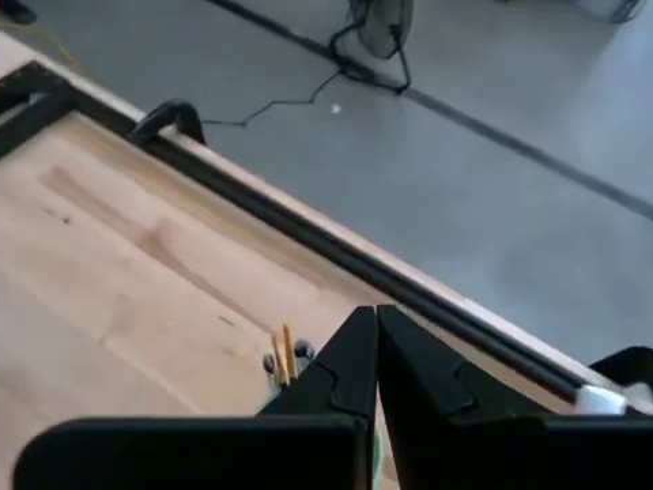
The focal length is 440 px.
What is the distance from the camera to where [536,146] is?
178.6 centimetres

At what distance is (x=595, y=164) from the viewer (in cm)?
176.3

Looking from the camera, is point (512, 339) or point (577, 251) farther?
point (577, 251)

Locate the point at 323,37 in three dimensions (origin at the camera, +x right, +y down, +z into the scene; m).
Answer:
(-0.013, -0.953, 2.041)

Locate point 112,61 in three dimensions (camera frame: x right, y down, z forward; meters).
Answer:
(-0.872, -0.746, 1.833)

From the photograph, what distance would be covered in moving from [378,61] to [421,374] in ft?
6.83

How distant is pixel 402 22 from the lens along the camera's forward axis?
1.61 m

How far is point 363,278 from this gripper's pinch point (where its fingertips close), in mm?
339

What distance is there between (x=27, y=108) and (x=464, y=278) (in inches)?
48.83

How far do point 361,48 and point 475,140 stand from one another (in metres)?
0.68

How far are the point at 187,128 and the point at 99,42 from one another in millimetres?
1733

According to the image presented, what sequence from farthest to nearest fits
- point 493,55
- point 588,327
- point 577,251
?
point 493,55 → point 577,251 → point 588,327

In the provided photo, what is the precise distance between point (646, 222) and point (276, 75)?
1566mm

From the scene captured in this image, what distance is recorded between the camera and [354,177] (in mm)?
1617

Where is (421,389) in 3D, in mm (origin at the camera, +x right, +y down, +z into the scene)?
(14, 22, 67)

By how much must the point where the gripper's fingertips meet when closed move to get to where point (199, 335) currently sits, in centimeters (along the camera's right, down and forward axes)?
(-12.9, 6.3, 29.8)

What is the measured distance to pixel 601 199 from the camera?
166.6cm

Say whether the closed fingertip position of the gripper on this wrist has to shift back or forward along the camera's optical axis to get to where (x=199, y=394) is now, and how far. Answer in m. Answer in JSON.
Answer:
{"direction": "forward", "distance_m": 0.272}

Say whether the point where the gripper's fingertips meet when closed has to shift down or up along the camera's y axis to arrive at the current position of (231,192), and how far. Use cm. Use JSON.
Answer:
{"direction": "up", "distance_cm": 7.5}

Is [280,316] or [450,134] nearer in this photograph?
[280,316]

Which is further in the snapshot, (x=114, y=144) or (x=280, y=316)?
(x=114, y=144)

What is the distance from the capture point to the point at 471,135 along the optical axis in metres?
1.79

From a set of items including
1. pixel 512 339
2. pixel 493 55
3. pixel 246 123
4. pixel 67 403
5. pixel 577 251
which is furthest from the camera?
pixel 493 55

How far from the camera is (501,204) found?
160.9 centimetres

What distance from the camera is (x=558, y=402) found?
1.317ft

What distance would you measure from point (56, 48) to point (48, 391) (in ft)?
6.39

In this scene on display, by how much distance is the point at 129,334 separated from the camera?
0.40 metres
